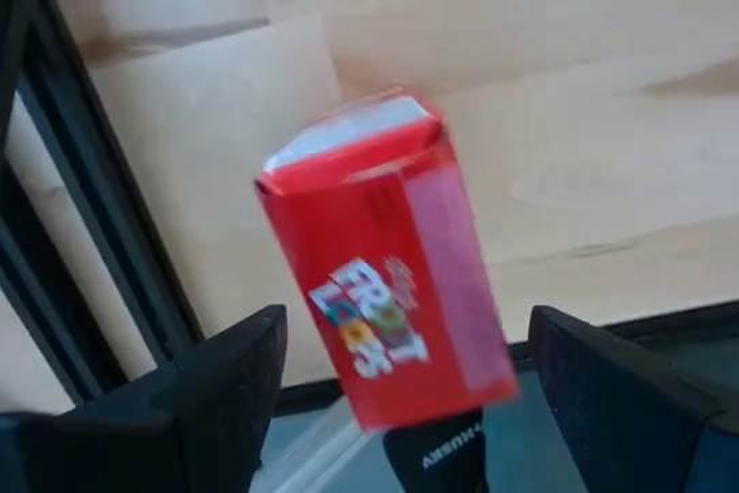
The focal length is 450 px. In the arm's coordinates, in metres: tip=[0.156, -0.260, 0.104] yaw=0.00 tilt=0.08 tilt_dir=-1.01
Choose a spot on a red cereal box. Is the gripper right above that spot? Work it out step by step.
Red cereal box: pixel (385, 260)
Going straight down, the gripper lands at: (414, 327)
Error right in the picture: about -0.007 m
Error up in the picture: about 0.020 m
Picture right, in the arm's axes = (cos(yaw), sin(yaw)) = (cos(0.00), sin(0.00)) = (1.000, 0.000)
Picture up, in the arm's axes = (-sin(yaw), cos(yaw)) = (0.000, 1.000)
Move = error right * picture right + error up * picture up = -0.007 * (1.000, 0.000) + 0.020 * (0.000, 1.000) = (-0.007, 0.020) m
New position = tip + move = (0.156, -0.260) + (-0.007, 0.020) = (0.149, -0.240) m
Distance to move = sqrt((-0.007)^2 + 0.020^2) = 0.021 m
Lined up (within 0.02 m)? 0.021 >= 0.02, so no
